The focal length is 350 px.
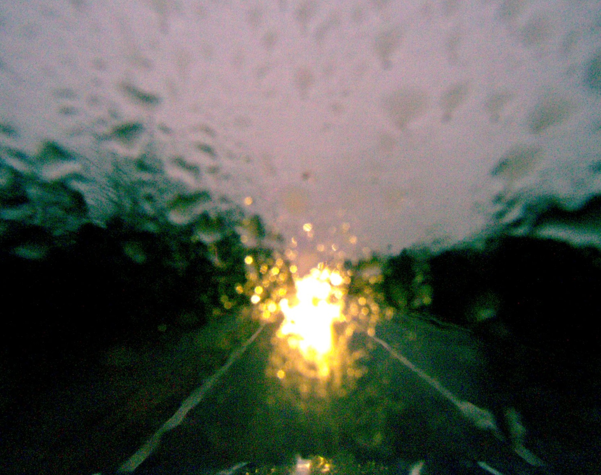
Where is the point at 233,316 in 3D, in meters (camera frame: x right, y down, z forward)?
(-3.98, 4.74, 20.02)

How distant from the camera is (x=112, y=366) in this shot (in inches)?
326

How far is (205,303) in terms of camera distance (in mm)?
21144

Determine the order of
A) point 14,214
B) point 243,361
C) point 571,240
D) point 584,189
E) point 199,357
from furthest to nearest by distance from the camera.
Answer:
point 14,214 → point 571,240 → point 584,189 → point 199,357 → point 243,361

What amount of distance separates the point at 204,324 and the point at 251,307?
34.8ft

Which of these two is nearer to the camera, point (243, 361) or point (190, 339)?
point (243, 361)

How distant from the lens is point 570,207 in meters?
12.9

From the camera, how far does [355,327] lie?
12.0 m

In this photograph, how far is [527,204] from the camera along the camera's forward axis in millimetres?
14056

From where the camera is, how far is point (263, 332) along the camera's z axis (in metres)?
11.7

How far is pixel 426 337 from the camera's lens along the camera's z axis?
32.8ft

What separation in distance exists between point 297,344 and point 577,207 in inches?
511

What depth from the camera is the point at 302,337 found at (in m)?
10.1

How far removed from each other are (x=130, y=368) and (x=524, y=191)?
53.0 feet

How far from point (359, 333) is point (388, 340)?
4.45ft

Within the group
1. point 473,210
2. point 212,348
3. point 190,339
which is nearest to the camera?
point 212,348

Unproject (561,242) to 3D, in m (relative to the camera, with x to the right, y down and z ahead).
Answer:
(10.48, 0.30, 13.95)

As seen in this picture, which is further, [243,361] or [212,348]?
[212,348]

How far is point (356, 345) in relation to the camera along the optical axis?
8.76m

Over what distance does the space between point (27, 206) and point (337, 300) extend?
33710mm

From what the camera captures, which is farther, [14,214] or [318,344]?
[14,214]

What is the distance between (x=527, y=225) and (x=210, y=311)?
1750cm

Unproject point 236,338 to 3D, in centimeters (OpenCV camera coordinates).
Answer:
(-210, 339, 1113)
